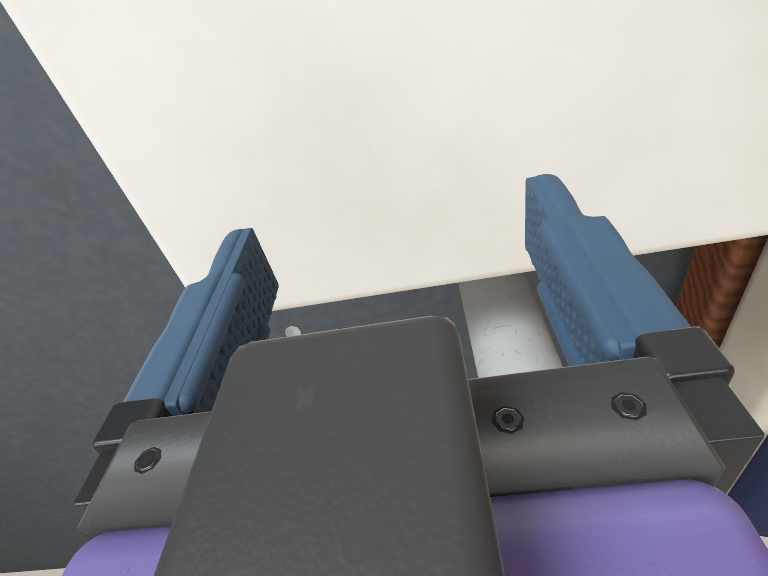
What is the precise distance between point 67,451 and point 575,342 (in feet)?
9.076

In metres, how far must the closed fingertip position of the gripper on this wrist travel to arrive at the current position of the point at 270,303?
0.051

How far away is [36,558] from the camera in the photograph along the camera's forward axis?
3.127 m

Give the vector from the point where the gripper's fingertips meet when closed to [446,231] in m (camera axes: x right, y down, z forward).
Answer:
(0.065, -0.042, 0.308)

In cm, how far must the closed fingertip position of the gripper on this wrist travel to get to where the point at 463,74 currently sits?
27.1

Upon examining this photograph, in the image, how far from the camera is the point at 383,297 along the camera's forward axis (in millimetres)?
1522

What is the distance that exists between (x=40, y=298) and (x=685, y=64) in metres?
1.880

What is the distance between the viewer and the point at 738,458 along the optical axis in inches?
2.81

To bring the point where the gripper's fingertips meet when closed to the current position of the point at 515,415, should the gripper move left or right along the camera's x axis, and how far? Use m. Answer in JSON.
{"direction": "right", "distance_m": 0.018}

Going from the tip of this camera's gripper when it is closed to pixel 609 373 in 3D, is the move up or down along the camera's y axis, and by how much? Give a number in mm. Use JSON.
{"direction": "down", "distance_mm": 33}

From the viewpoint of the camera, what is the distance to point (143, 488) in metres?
0.070

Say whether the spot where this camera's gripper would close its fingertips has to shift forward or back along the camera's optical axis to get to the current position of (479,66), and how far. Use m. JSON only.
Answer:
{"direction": "forward", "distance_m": 0.204}

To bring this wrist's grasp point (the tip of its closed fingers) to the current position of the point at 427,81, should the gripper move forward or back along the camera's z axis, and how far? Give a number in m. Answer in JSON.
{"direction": "forward", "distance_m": 0.211}

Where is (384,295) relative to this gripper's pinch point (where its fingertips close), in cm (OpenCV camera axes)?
(-0.1, 4.5, 135.9)

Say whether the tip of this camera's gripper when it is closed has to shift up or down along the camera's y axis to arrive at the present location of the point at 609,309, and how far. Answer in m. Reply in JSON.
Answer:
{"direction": "down", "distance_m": 0.023}

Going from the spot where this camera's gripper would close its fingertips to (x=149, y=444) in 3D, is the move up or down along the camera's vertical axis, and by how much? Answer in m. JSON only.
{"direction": "down", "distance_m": 0.047}

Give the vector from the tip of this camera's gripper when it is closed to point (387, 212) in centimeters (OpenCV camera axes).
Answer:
(0.1, -6.0, 29.3)

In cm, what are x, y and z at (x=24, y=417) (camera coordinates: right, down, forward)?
(-165.5, 59.6, 198.9)

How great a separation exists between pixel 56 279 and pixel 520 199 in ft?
5.313

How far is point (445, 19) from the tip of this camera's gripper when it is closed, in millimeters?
269
